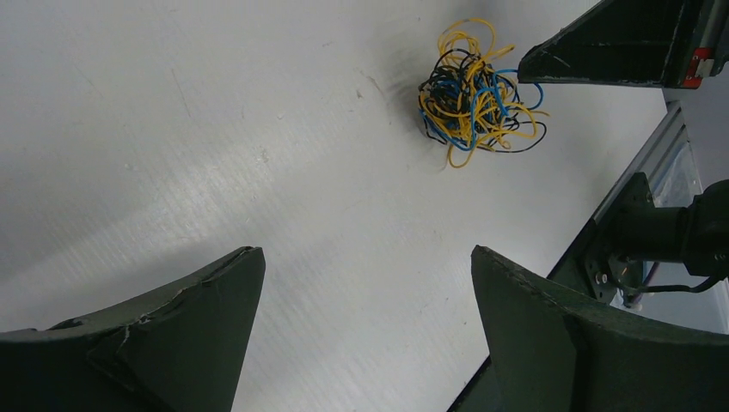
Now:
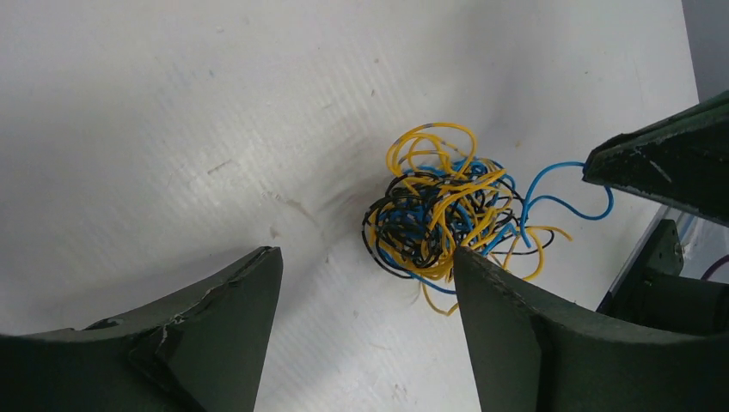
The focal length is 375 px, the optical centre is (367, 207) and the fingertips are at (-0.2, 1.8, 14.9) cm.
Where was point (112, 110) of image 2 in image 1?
out of view
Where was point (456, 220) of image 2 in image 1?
[480, 80]
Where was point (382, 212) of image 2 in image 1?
[433, 82]
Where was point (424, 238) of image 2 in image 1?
[459, 93]
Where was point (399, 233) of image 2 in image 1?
[443, 92]
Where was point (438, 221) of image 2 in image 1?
[468, 81]
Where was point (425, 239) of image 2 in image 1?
[460, 94]
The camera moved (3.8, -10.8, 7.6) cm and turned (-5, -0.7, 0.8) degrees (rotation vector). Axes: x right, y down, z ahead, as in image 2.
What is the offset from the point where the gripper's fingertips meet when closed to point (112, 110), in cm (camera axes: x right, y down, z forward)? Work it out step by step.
Match in image 1: out of view, so can't triangulate
Estimated depth ≈ 13.3 cm
Right of the camera = (x − centre x) × depth / focal length = (112 − 367) × 13.3 / 375 = -9.0 cm
Down from the camera = (y − centre y) × depth / focal length = (110 − 207) × 13.3 / 375 = -3.4 cm
From the fingertips = (right, down, depth) − fingertips = (-9.0, -3.4, 13.3) − (-0.2, 1.8, 14.9) = (-8.8, -5.2, -1.6) cm
Would closing now pinch that exact spot? no
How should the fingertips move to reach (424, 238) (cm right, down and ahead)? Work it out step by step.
Match in image 1: (459, 93)
Lens distortion: small
With the camera's turn undone = (459, 93) rotated by (5, 0.7, -0.8) degrees = (465, 54)
Shift in y = 54 − 238 = -184 px
Pixels from centre = 54 − 207 = -153 px
Depth = (focal length × move down − pixels from centre × move ahead) / shift = (375 × (-10.8) − (-153) × 7.6) / (-184) = (-4050 − (-1162.8)) / (-184) = -2887.2 / (-184) = 15.7 cm
Right of the camera = (x − centre x) × depth / focal length = (424 − 367) × 15.7 / 375 = 2.4 cm
Down from the camera = (y − centre y) × depth / focal length = (238 − 207) × 15.7 / 375 = 1.3 cm
From the fingertips = (right, down, depth) − fingertips = (2.4, 1.3, 15.7) − (-0.2, 1.8, 14.9) = (2.6, -0.5, 0.8) cm
Would closing now pinch that exact spot? maybe
